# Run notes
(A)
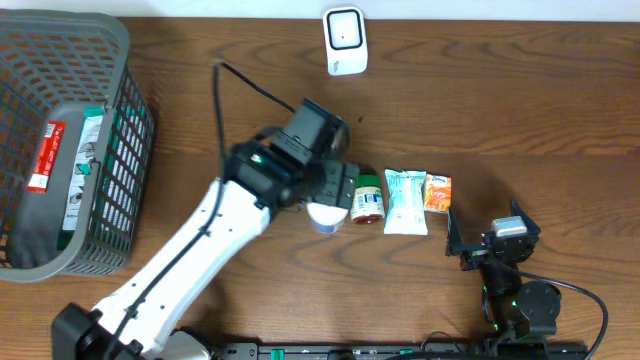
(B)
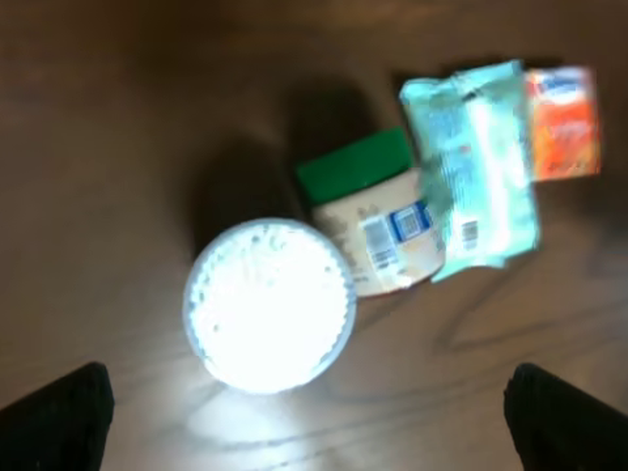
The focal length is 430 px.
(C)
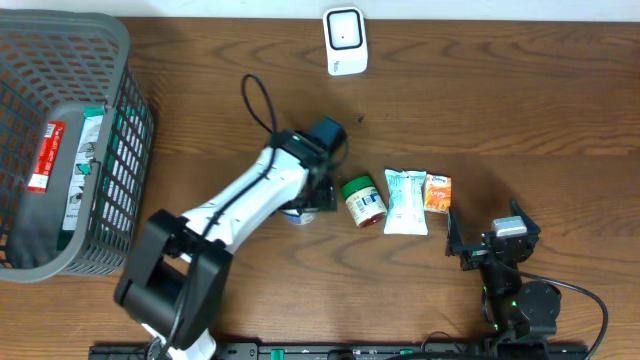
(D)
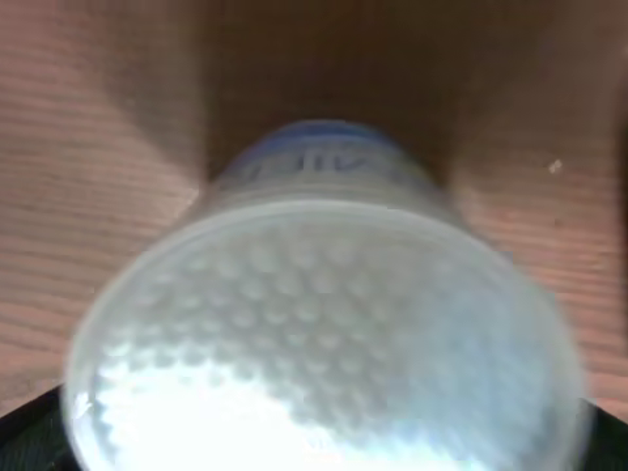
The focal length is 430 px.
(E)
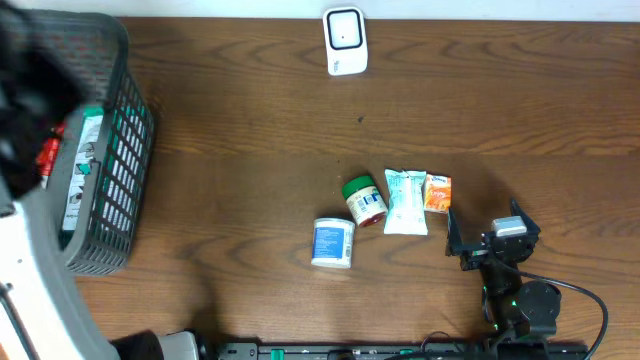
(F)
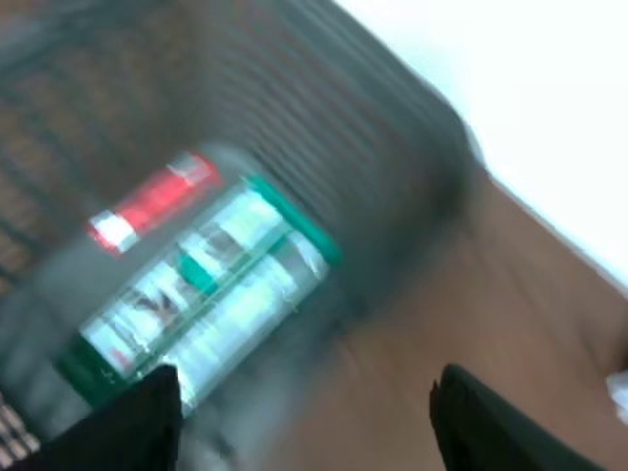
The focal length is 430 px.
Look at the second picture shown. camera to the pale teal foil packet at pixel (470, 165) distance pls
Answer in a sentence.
The depth of the pale teal foil packet at pixel (470, 165) is 0.272 metres.
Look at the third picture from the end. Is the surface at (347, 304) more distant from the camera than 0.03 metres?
yes
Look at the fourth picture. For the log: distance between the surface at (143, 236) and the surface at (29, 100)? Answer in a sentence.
The surface at (29, 100) lies at a distance from the surface at (143, 236) of about 0.053 metres.
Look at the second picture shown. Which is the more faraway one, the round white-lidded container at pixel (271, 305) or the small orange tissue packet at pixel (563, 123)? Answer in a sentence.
Of the two, the round white-lidded container at pixel (271, 305) and the small orange tissue packet at pixel (563, 123), the farther is the small orange tissue packet.
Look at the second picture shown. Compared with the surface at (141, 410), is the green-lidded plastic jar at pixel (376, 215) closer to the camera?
yes
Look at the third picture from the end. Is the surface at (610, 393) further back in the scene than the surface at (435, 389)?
yes
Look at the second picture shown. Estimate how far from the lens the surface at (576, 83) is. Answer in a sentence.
By my estimate, the surface at (576, 83) is 0.281 metres from the camera.
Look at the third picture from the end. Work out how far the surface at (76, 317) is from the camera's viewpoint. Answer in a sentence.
Looking through the camera, the surface at (76, 317) is about 0.157 metres away.
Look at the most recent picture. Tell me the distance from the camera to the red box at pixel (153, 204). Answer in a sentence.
The camera is separated from the red box at pixel (153, 204) by 0.493 metres.
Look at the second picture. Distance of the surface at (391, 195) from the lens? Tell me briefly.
The depth of the surface at (391, 195) is 0.220 metres.
